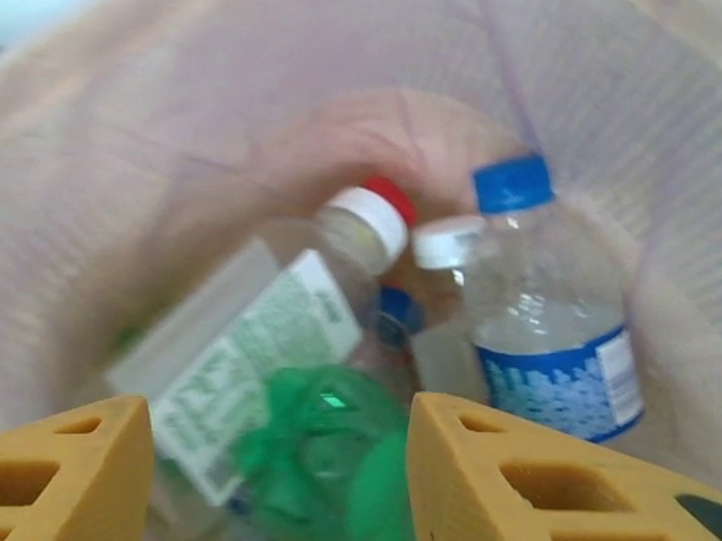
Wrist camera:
Prompt: If something is placed just right of the green bottle at pixel (x=328, y=456) in the picture, is it on the side of the green bottle at pixel (x=328, y=456) that faces the blue-capped bottle at pixel (x=550, y=298)?
Response: yes

Prompt: To set a cup at the far right of the pair in the image, next to which object should it go, the green bottle at pixel (x=328, y=456) or the blue-capped bottle at pixel (x=550, y=298)?
Response: the blue-capped bottle

Prompt: Printing this photo line by line beginning at the top, would the blue-capped bottle at pixel (x=550, y=298) start printing earlier than the green bottle at pixel (x=328, y=456)?
Response: yes

